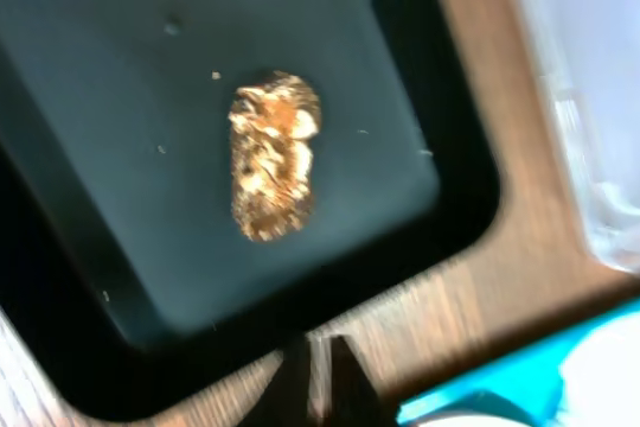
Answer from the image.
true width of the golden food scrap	36 millimetres.
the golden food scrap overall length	75 millimetres.
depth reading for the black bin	169 millimetres.
